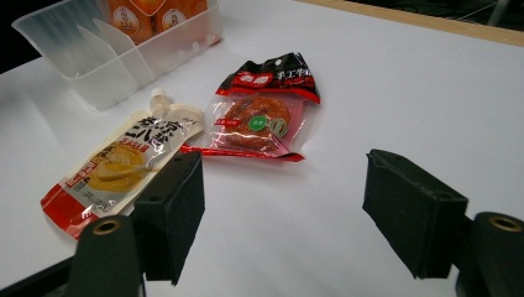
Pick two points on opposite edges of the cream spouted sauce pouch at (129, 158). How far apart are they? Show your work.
Physical size: about 16.0 cm
Endpoints: (58, 226), (185, 105)
Size in the image = sqrt((185 - 58)^2 + (226 - 105)^2) = 175 px
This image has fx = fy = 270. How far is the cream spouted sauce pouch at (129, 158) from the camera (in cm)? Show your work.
Depth = focal length * physical size / size in the image = 270 * 16.0 / 175 = 24.7 cm
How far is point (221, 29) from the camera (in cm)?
39.6
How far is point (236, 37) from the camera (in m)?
0.406
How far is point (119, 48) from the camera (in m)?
0.370
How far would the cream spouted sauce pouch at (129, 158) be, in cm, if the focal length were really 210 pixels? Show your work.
Depth = focal length * physical size / size in the image = 210 * 16.0 / 175 = 19.2 cm
